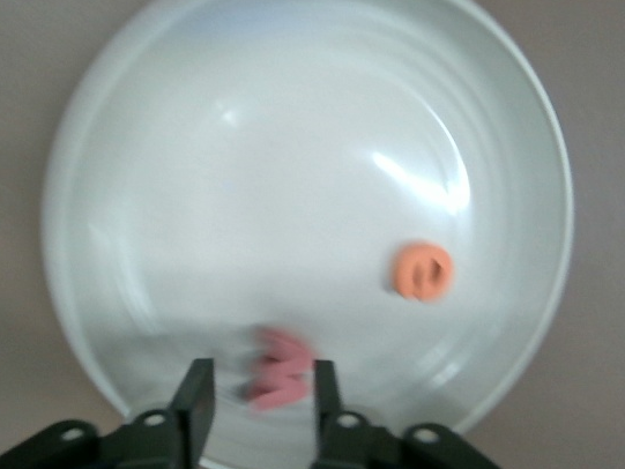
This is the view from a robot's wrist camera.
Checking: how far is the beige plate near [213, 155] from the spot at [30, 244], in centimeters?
about 7.8 centimeters

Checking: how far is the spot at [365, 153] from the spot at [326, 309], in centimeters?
about 6.8 centimeters

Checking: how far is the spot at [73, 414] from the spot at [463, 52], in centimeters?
about 21.3 centimeters

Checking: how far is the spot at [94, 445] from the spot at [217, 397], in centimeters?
about 8.0 centimeters

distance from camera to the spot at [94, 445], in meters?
about 0.108 meters

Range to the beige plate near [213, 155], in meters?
about 0.170 meters

